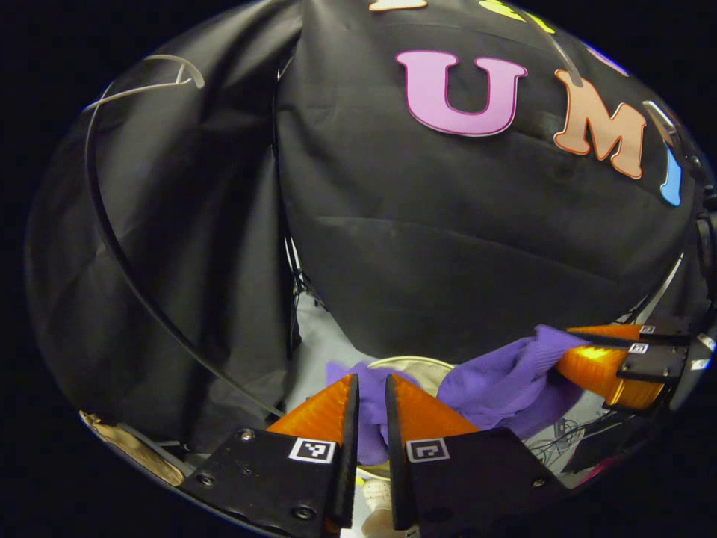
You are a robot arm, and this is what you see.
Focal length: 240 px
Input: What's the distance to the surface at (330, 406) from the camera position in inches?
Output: 4.1in
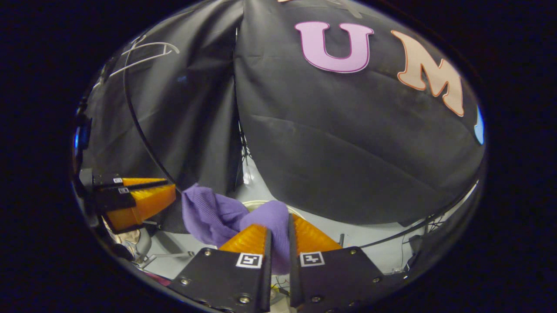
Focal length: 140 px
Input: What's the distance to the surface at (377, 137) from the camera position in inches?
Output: 16.4in
